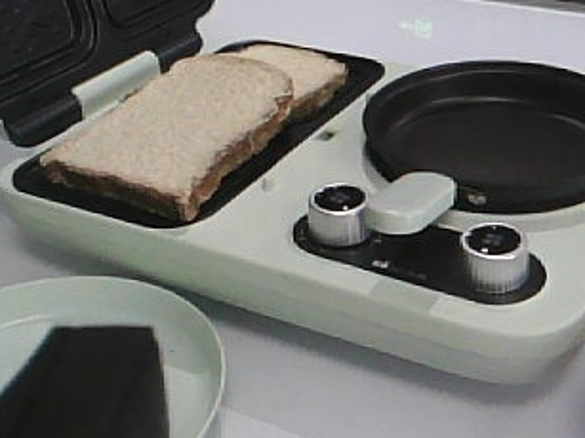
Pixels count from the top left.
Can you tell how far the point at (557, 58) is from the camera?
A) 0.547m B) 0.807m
B)
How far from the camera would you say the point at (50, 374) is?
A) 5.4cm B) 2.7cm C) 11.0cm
C)
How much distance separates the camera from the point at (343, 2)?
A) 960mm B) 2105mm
A)
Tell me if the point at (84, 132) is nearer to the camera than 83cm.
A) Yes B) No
A)
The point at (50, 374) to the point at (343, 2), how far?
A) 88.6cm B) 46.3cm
A)
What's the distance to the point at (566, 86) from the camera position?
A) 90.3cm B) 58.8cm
B)
